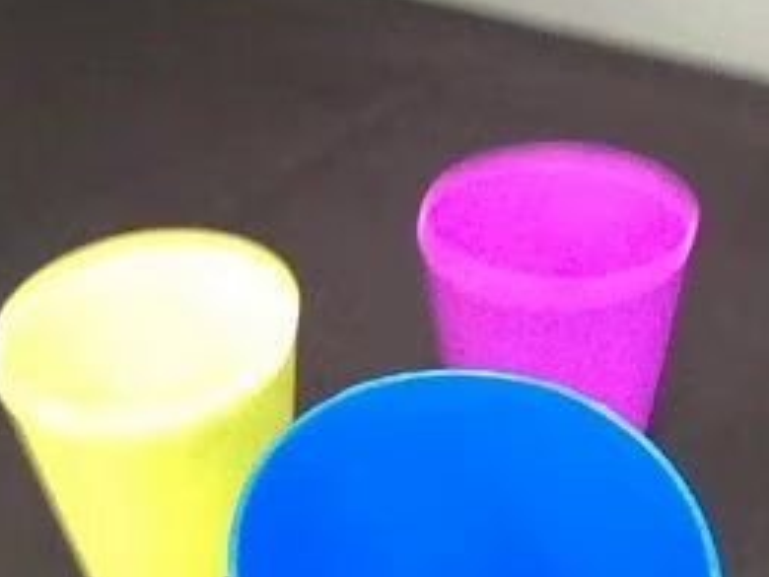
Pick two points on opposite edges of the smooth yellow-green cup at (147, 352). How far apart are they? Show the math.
Real size ≈ 7.6 cm
Edge pixels: (77, 558), (190, 231)
Size in pixels = √((190 - 77)² + (558 - 231)²) = 346 px
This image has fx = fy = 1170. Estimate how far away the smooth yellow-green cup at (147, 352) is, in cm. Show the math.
Distance from the camera = focal length × real size / size in pixels = 1170 × 7.6 / 346 = 25.7 cm
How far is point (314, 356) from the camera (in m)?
0.364
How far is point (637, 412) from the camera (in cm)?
27.6
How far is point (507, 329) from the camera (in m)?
0.253
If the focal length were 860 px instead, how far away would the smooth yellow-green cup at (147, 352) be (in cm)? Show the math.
Distance from the camera = focal length × real size / size in pixels = 860 × 7.6 / 346 = 18.9 cm
